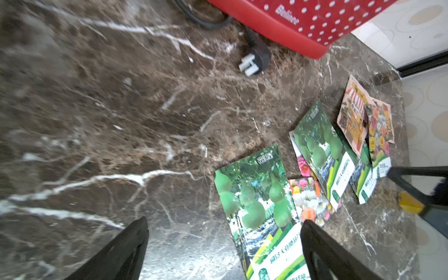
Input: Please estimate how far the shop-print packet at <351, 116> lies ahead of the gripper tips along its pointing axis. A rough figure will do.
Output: About 284 mm.
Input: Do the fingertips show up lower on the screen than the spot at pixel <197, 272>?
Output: No.
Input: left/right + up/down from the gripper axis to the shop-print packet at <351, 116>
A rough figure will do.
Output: 300 mm to the right, 31 mm down.
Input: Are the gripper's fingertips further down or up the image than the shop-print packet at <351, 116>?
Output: Down.
